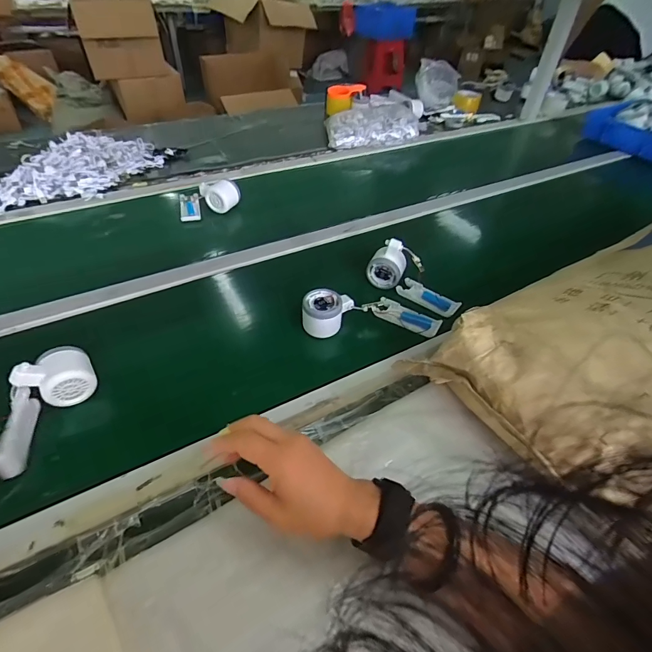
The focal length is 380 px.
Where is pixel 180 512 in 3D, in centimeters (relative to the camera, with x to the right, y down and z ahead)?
(-15.1, 19.3, 39.8)

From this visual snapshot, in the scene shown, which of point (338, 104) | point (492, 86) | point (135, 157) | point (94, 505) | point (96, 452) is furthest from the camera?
point (492, 86)

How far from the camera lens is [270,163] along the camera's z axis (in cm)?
100.2

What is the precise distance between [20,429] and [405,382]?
18.02 inches

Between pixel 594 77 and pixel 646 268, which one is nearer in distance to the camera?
pixel 646 268

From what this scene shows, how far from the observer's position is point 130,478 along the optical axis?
415mm

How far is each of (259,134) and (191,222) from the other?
0.59 metres

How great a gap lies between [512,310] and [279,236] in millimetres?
560

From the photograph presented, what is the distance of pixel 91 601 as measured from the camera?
334 mm

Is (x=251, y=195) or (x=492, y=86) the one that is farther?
(x=492, y=86)

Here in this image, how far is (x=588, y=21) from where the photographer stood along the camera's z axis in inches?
70.92

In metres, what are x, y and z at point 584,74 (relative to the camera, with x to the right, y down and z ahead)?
(1.017, -0.989, 1.509)

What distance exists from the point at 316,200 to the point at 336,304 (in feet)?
1.37

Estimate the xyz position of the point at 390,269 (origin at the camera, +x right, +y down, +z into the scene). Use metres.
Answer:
(0.107, -0.094, 0.638)

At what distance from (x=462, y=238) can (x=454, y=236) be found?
0.05m

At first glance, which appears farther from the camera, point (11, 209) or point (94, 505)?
point (11, 209)

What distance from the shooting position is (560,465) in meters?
0.37

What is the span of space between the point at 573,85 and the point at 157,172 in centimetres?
157.7

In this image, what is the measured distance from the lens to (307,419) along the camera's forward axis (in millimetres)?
471

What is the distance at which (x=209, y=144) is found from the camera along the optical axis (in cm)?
103.4

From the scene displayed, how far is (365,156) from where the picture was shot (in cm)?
110.1

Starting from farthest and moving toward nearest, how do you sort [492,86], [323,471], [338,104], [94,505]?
[492,86] > [338,104] > [94,505] > [323,471]

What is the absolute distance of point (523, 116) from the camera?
1301mm
